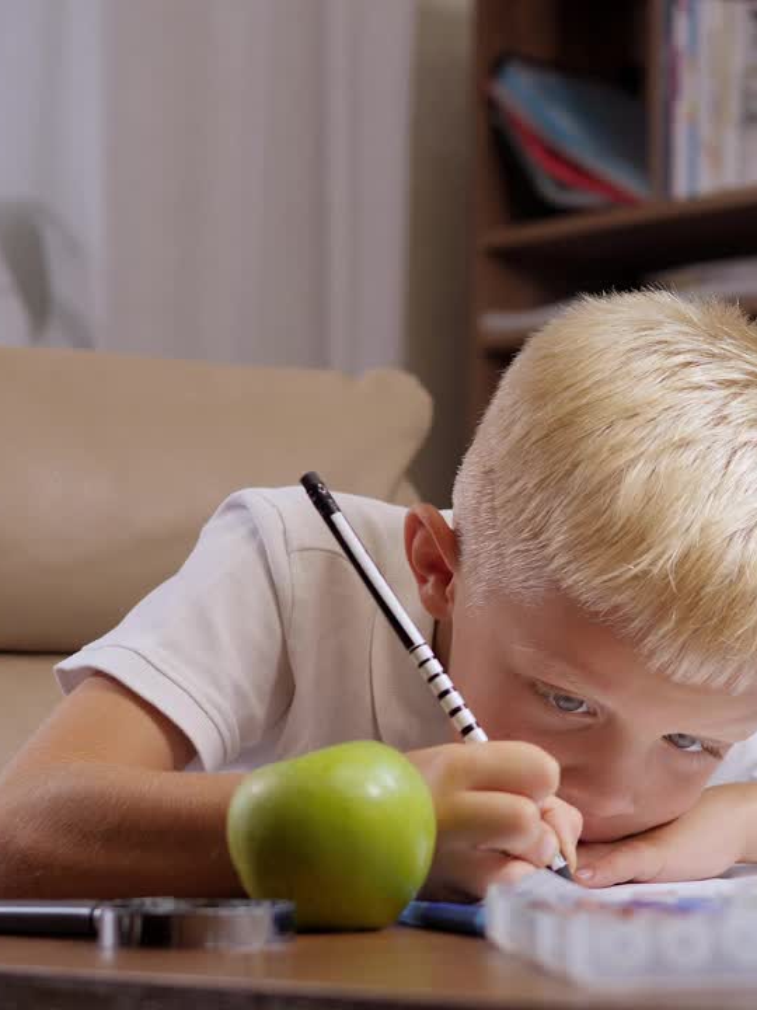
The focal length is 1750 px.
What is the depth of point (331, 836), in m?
0.735
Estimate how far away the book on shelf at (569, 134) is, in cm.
273.6
